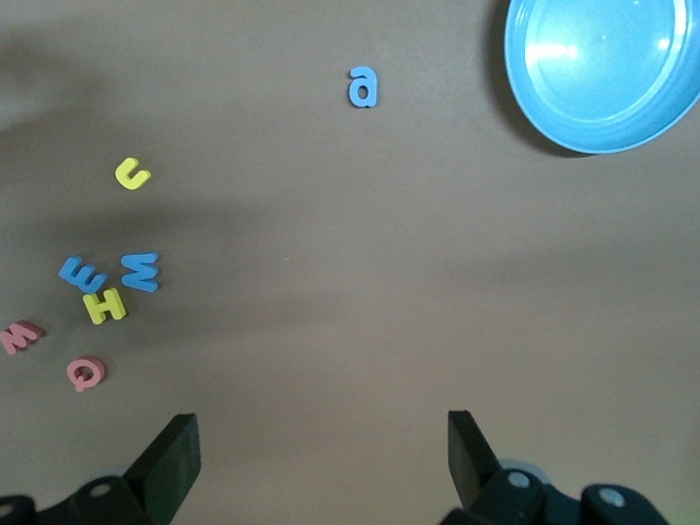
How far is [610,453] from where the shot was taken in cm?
51.0

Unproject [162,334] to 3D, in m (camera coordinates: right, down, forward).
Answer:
(-0.193, 0.071, 0.428)

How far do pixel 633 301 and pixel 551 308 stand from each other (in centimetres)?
9.2

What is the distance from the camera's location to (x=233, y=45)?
357mm

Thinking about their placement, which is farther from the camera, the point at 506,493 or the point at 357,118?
the point at 357,118

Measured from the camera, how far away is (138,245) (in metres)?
0.399

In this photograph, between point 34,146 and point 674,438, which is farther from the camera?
point 674,438

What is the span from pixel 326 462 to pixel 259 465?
7.6 cm

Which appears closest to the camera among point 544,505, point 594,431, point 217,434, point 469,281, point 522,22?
point 544,505

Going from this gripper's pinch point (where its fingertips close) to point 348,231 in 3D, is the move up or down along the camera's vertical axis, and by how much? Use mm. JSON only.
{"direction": "up", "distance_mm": 92}

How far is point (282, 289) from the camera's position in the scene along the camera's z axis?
1.386 feet

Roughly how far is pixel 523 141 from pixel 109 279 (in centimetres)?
41.7

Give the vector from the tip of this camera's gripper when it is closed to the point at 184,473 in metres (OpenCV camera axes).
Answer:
(-0.043, 0.008, -0.028)

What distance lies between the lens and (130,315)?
16.52 inches

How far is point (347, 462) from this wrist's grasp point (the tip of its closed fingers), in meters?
0.366

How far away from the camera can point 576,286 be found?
0.443m

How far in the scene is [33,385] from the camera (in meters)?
0.434

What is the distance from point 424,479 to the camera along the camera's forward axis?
0.503 metres

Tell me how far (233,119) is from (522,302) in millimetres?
338

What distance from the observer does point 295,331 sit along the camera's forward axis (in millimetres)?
437

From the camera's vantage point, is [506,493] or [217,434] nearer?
[506,493]

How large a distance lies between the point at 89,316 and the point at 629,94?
556mm

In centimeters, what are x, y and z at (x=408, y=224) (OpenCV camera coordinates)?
(5.5, -3.8, 41.2)

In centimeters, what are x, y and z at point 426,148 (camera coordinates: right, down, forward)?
(6.8, -10.8, 39.3)

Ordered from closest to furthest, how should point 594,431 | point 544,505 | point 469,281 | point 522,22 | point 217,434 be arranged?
1. point 544,505
2. point 522,22
3. point 469,281
4. point 217,434
5. point 594,431

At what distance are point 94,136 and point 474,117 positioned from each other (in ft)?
1.116

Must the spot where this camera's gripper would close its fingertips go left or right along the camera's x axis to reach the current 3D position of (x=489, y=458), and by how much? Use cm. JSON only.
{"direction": "right", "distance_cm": 4.8}
